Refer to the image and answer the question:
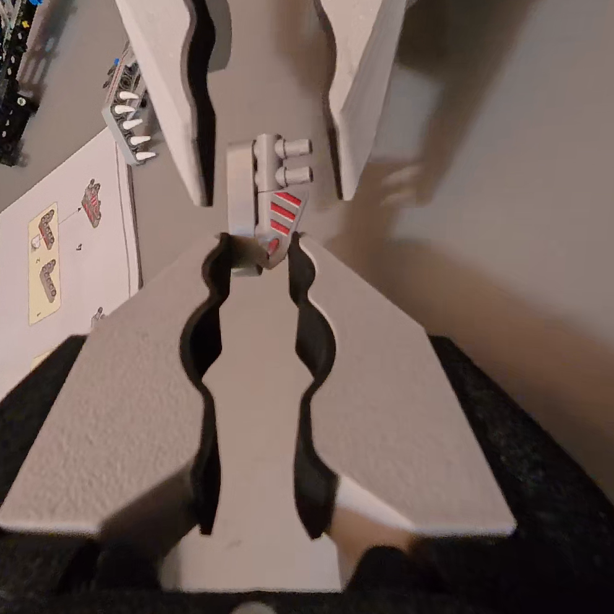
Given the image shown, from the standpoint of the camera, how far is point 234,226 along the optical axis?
0.466 feet

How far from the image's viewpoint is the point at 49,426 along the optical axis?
74 mm

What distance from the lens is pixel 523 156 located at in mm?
158

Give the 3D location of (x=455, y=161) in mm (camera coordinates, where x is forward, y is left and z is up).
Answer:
(169, -47, 48)

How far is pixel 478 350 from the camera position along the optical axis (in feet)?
0.503

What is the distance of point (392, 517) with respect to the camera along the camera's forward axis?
6.7 cm

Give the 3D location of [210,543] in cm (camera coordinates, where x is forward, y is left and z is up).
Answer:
(18.6, 3.7, -8.8)

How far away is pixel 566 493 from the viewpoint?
2.86 inches

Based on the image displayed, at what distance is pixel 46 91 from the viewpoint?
323 mm

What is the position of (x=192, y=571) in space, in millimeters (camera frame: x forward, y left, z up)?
(187, 44, -100)

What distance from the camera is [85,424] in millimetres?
75

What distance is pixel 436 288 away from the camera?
163 millimetres
